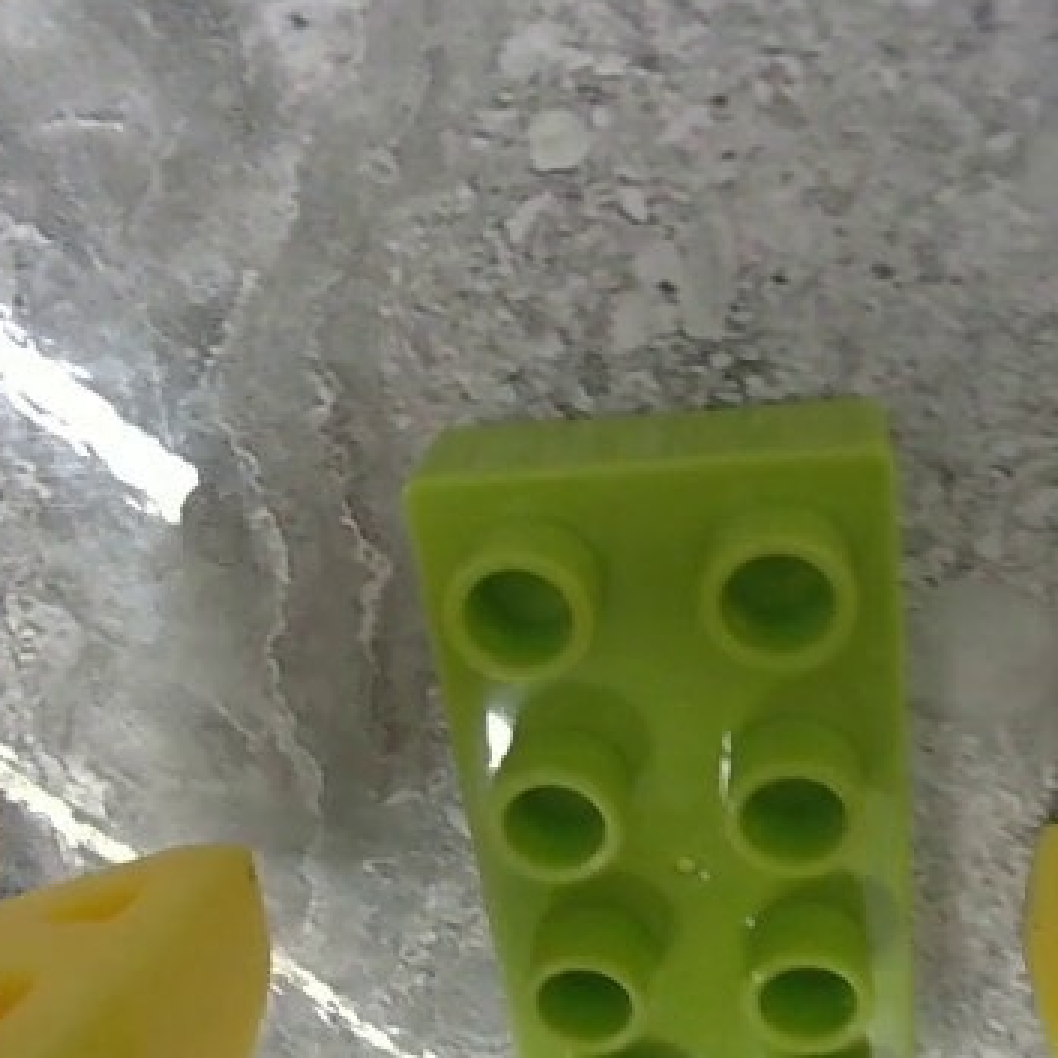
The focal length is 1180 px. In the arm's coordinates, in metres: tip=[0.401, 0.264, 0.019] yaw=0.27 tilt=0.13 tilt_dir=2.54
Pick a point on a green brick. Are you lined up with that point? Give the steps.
Green brick: at (663, 594)
Going straight down, the gripper lands at: (643, 888)
Offset right in the image ≈ 0.003 m
Offset up in the image ≈ 0.029 m
Image right, in the arm's axes = (cos(yaw), sin(yaw)) = (cos(0.27), sin(0.27)) = (0.964, 0.267)
Image up, in the arm's axes = (-sin(yaw), cos(yaw)) = (-0.267, 0.964)
Move = offset right · image right + offset up · image up = 0.003 · (0.964, 0.267) + 0.029 · (-0.267, 0.964) = (-0.005, 0.029) m
New position = tip + move = (0.401, 0.264) + (-0.005, 0.029) = (0.396, 0.293) m
Length of the move = √((-0.005)² + 0.029²) = 0.029 m
Lined up (within 0.02 m)? 0.029 ≥ 0.02, so no
